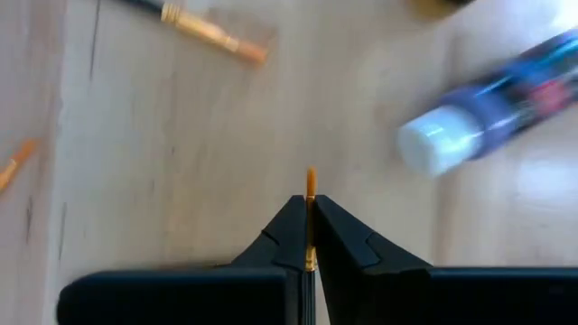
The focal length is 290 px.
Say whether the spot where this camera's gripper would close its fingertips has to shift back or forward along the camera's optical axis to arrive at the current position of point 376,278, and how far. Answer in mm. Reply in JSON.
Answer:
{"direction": "back", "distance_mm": 54}

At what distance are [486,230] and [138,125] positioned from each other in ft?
0.600

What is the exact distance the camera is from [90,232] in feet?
0.405

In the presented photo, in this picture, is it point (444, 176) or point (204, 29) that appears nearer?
point (204, 29)

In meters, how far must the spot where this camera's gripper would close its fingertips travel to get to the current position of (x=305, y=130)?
0.044

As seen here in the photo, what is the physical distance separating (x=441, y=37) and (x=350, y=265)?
0.139 meters

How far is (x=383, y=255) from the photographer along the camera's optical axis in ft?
0.209

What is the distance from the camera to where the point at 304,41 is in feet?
0.456

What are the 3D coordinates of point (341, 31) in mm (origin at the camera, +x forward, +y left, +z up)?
(142, -26, 62)

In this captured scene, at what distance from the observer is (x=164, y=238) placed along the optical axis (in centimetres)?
12.9

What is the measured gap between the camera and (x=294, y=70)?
0.454 feet

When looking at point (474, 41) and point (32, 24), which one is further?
point (474, 41)

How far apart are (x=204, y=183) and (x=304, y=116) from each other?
5.6cm

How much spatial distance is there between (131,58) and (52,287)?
4.01 inches

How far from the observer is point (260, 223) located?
5.36 inches

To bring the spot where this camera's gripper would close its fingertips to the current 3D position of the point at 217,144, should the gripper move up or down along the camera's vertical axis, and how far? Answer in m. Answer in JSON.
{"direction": "up", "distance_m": 0.025}

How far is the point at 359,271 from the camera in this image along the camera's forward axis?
0.061 metres

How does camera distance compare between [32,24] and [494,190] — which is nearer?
[32,24]

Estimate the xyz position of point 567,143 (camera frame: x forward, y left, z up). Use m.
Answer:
(0.167, -0.161, 0.009)

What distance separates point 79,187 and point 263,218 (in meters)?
0.079

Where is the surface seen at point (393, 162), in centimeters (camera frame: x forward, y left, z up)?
(14.8, -5.3, -0.1)

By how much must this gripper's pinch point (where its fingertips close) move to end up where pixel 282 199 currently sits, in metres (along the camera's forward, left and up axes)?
(0.029, 0.013, 0.000)

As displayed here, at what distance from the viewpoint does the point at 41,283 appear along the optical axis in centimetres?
12.1

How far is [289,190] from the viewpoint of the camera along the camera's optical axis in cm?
13.9

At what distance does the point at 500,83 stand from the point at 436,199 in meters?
0.062
